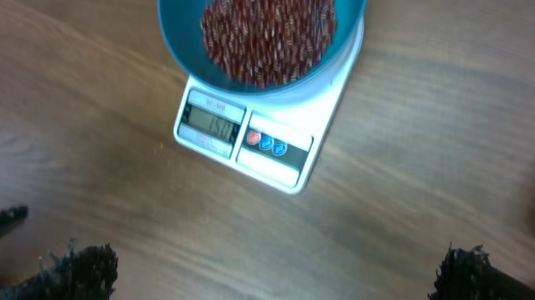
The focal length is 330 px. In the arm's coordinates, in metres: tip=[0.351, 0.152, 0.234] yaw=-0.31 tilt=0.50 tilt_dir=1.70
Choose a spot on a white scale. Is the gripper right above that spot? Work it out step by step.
White scale: at (256, 133)
Going straight down, the gripper lands at: (336, 184)
Error right in the picture ≈ -0.078 m
Error up in the picture ≈ 0.050 m
Picture right, in the arm's axes = (cos(yaw), sin(yaw)) = (cos(-0.31), sin(-0.31)) = (0.952, -0.305)
Picture up, in the arm's axes = (-sin(yaw), cos(yaw)) = (0.305, 0.952)
Move = error right × picture right + error up × picture up = -0.078 × (0.952, -0.305) + 0.050 × (0.305, 0.952) = (-0.059, 0.071) m
Target = tip + move = (0.351, 0.152) + (-0.059, 0.071) = (0.292, 0.223) m
Distance to move = √((-0.059)² + 0.071²) = 0.092 m
Lined up (within 0.02 m)? 0.092 ≥ 0.02, so no
